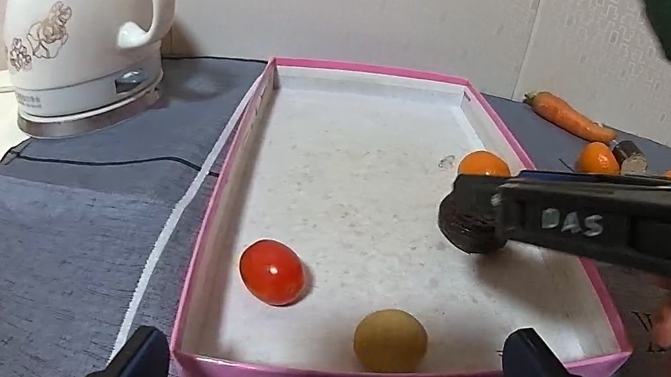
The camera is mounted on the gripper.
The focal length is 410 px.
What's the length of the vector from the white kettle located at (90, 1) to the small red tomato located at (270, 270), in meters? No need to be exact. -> Looks like 0.25 m.
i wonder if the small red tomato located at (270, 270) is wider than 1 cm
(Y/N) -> Y.
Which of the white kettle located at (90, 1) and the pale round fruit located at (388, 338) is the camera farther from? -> The farther one is the white kettle.
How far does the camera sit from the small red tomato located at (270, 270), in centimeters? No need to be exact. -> It's 17 cm away.
